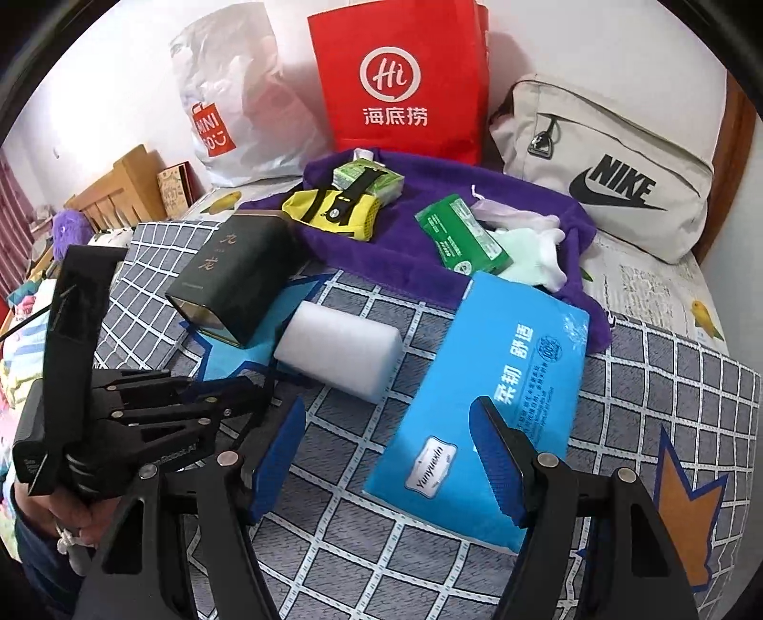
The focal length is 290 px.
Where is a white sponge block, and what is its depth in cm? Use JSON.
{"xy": [348, 352], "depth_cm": 19.1}
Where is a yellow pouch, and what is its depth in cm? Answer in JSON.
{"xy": [348, 211], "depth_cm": 29.6}
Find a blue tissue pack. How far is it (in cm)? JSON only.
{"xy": [515, 343], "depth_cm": 15.1}
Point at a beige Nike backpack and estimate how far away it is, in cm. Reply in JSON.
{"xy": [560, 136], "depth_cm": 25.9}
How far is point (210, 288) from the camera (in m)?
0.200
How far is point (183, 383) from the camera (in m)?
0.164
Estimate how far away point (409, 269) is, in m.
0.230
